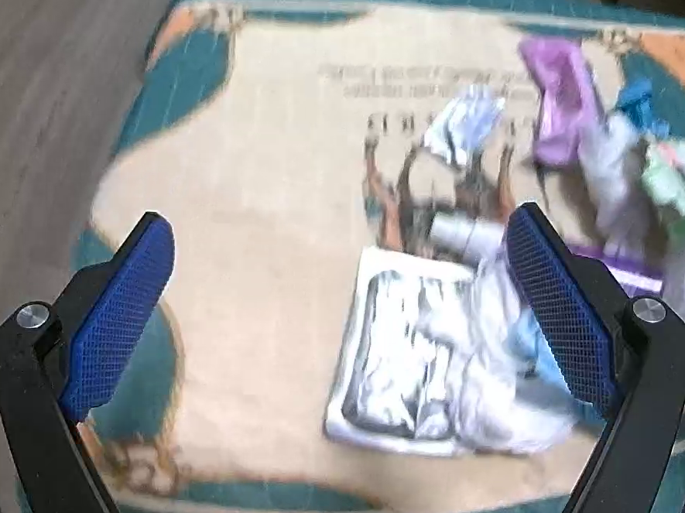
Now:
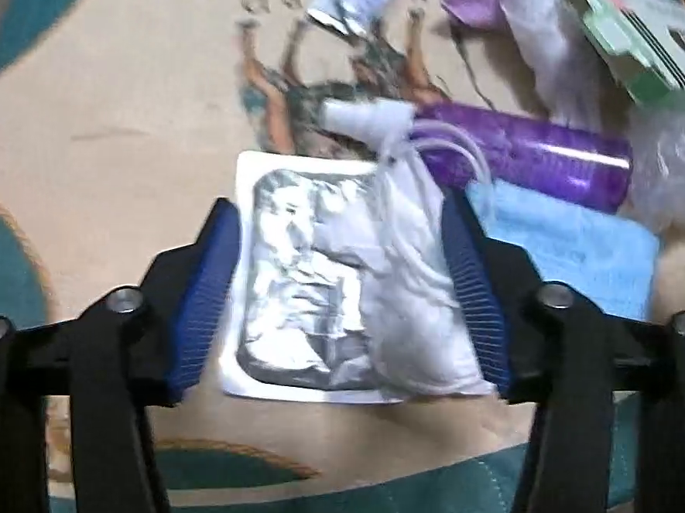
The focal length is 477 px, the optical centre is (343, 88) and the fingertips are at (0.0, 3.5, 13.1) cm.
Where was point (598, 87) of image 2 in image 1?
[645, 226]
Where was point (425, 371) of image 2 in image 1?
[490, 430]
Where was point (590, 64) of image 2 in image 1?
[642, 207]
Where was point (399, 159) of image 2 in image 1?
[489, 273]
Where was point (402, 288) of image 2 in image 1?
[481, 368]
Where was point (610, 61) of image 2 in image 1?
[658, 207]
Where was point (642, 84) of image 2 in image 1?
[680, 226]
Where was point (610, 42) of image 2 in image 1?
[660, 192]
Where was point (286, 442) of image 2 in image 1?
[369, 480]
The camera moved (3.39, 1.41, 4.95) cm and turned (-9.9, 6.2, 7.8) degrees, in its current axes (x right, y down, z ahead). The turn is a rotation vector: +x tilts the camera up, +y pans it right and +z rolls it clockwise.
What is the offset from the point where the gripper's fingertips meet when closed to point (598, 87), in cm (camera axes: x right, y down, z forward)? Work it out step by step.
Match in image 1: (645, 226)
Lens distortion: too large to triangulate
Estimated depth: about 18.9 cm
Right of the camera: about 11.3 cm
Down from the camera: about 0.0 cm
From the fingertips = (right, down, depth) - fingertips = (11.3, 0.0, 18.9) - (0.0, 3.5, 13.1) = (11.3, -3.5, 5.8) cm
Is that point where the fingertips would close? no
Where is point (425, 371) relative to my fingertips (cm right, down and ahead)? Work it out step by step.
Match in image 1: (490, 430)
Lens distortion: too large to triangulate
Estimated depth: about 13.6 cm
Right of the camera: about 2.7 cm
Down from the camera: about 9.3 cm
From the fingertips = (right, down, depth) - fingertips = (2.7, 9.3, 13.6) - (0.0, 3.5, 13.1) = (2.7, 5.8, 0.5) cm
Is that point where the fingertips would close? no
